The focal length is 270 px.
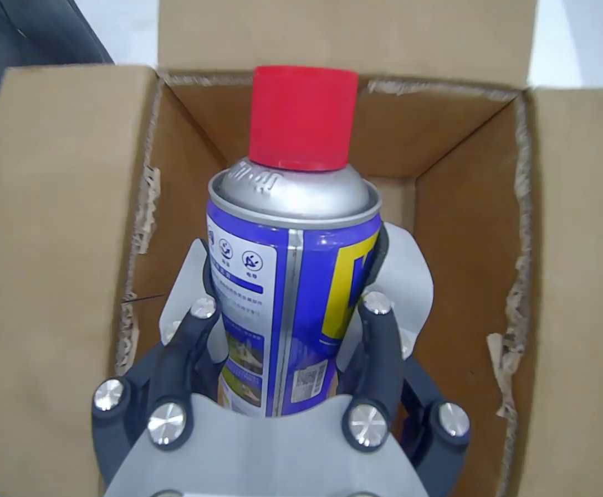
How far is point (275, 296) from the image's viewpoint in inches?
3.38

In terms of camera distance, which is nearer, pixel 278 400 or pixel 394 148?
pixel 278 400

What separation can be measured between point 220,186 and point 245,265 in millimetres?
32

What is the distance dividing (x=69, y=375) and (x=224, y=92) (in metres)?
0.203

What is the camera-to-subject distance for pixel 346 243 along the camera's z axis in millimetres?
83

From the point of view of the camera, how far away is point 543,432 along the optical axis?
0.131m

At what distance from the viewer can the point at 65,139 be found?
0.149 metres

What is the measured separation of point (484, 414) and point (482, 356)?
3.4 centimetres

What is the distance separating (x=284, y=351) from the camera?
9.8 centimetres

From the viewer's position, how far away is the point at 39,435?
0.137m

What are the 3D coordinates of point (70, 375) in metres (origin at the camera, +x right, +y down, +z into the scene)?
(-0.137, 0.076, 0.140)

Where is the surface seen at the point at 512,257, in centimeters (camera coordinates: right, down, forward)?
(11.7, 0.5, 15.1)

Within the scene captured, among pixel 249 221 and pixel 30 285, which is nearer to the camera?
pixel 249 221

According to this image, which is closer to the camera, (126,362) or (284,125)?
(284,125)

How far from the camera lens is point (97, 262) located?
0.477ft

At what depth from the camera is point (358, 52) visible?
0.152 m

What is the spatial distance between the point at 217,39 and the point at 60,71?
111mm

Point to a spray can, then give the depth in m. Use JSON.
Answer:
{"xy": [289, 293], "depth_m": 0.085}
